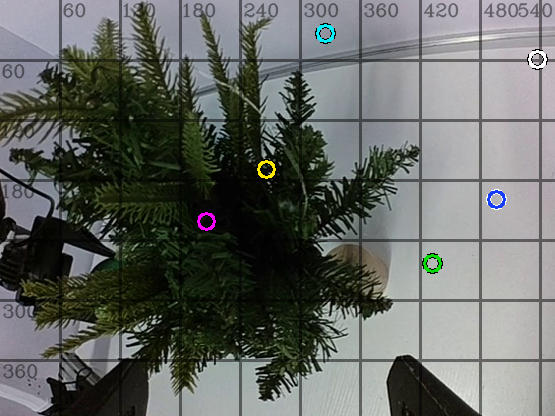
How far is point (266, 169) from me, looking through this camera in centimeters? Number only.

19.2

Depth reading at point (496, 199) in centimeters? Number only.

36.3

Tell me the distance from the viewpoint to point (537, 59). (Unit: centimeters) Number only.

36.4

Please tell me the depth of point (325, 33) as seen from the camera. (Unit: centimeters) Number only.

54.9

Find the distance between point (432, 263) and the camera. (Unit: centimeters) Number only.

38.9

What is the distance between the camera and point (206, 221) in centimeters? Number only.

18.0

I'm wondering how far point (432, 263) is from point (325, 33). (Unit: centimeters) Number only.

41.4

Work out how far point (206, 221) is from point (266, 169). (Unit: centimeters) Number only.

4.4

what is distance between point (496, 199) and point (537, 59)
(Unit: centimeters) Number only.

22.1

